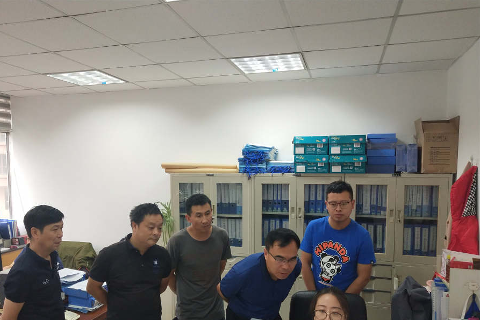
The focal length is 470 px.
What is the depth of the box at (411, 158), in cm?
406.5
